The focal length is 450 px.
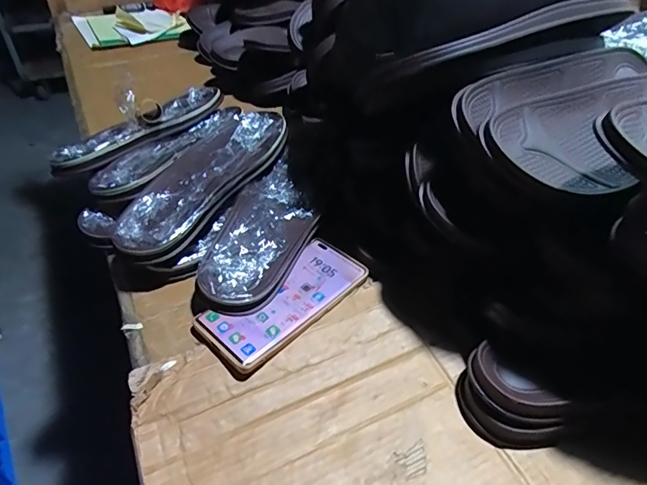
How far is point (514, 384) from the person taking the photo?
36.1 centimetres

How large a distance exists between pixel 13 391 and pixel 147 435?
118.7cm

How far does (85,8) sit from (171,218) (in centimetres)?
95.9

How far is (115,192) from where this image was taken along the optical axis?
47.5cm

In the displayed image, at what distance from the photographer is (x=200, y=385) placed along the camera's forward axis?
14.49 inches

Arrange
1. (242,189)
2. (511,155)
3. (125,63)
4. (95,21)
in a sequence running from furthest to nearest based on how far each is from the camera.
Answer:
(95,21) > (125,63) > (242,189) > (511,155)

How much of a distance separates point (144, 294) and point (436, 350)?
284 millimetres

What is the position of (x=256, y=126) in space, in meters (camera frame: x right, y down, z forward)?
(-0.084, -0.145, 0.561)

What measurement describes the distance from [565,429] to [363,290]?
7.96 inches

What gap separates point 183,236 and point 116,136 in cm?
23.0

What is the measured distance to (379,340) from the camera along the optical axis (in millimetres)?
414

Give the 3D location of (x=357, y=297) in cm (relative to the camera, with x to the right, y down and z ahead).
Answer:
(3.4, 5.4, 44.0)

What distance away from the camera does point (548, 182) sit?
0.322 m

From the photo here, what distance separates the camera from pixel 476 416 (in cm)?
36.0

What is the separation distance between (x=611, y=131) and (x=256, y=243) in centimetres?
30.4

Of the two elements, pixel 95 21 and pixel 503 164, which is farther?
pixel 95 21

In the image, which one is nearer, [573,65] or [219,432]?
[219,432]

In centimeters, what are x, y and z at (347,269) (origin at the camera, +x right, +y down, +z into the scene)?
(2.5, 2.8, 45.8)

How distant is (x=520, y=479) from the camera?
0.334 m

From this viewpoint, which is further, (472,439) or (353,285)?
(353,285)

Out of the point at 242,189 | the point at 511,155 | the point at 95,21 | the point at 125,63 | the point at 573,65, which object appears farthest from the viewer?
the point at 95,21

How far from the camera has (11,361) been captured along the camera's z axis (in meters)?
1.268

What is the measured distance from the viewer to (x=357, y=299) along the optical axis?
438 mm
